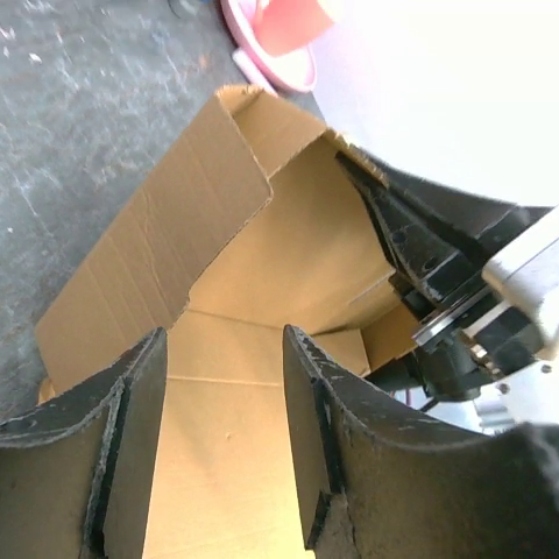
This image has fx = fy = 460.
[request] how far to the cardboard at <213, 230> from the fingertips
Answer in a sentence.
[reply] The cardboard at <213, 230> is located 5.3cm from the end effector's fingertips.
